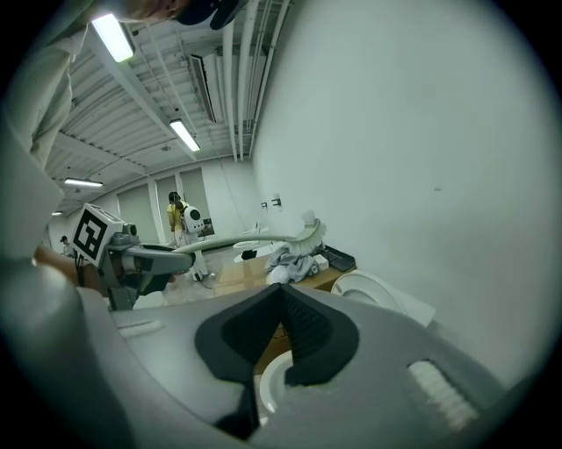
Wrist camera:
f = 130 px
### Report the depth value at the spot at pixel (279, 131).
a: 1.1 ft b: 1.7 ft c: 4.1 ft d: 2.6 ft
c

### In this image, which is closer: the spot at pixel (230, 117) or the spot at pixel (332, 214)?
a: the spot at pixel (332, 214) b: the spot at pixel (230, 117)
a

### Who's farther from the camera here, the spot at pixel (213, 204) or the spot at pixel (355, 181)?
a: the spot at pixel (213, 204) b: the spot at pixel (355, 181)
a

### How far from the spot at pixel (230, 117) is the spot at pixel (279, 131)?
a: 2.1 ft b: 0.8 ft c: 1.3 ft d: 3.5 ft
d

